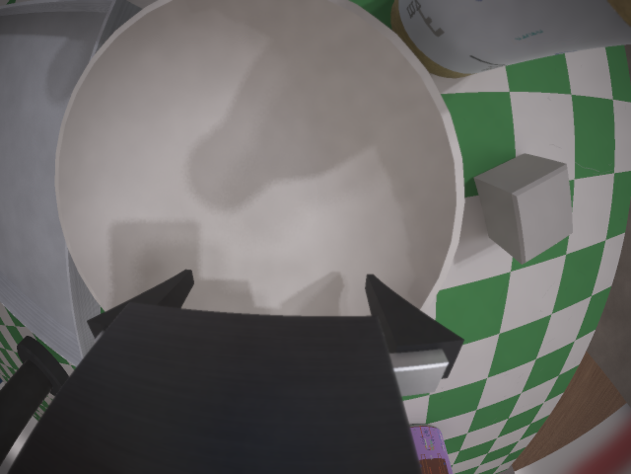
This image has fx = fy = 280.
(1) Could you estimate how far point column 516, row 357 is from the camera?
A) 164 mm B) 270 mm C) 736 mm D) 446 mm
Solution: A)
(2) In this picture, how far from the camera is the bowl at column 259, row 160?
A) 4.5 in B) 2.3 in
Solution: A)
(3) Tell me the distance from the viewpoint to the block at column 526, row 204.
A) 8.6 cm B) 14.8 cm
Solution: A)
